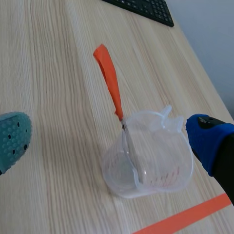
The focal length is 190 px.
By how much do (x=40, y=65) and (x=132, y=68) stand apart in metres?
0.179

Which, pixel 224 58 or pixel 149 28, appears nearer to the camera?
pixel 149 28

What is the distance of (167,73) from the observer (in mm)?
445

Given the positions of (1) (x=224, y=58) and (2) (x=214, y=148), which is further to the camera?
(1) (x=224, y=58)

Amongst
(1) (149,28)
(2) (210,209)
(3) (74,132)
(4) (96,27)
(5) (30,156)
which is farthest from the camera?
(1) (149,28)

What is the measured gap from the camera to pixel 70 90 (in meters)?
0.295

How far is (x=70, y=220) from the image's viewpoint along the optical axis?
0.210 meters

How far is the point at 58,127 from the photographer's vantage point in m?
0.257

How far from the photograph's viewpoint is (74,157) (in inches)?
9.69

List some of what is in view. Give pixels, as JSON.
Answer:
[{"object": "clear plastic beaker", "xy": [149, 157]}, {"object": "red-handled metal spatula", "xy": [108, 78]}]

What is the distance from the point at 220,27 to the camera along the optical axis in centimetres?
65.3

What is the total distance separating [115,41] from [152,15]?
0.210m

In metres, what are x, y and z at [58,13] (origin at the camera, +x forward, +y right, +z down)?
(0.372, -0.113, -0.200)

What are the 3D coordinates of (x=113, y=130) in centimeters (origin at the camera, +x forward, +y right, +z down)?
(29.5, -0.5, 2.1)

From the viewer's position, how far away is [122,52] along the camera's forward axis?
15.99 inches

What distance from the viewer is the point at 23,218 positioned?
192mm

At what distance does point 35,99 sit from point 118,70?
17.0 cm
